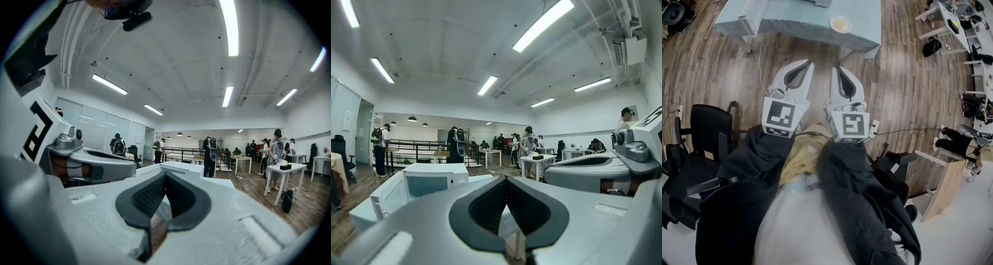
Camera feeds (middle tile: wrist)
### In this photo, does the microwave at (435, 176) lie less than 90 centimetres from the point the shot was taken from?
yes

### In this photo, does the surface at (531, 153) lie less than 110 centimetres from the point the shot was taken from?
no

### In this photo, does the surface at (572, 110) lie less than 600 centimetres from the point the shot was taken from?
yes

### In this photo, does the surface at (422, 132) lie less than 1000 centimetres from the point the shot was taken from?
yes

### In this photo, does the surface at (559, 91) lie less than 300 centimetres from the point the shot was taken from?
no

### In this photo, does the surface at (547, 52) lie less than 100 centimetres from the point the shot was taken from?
no

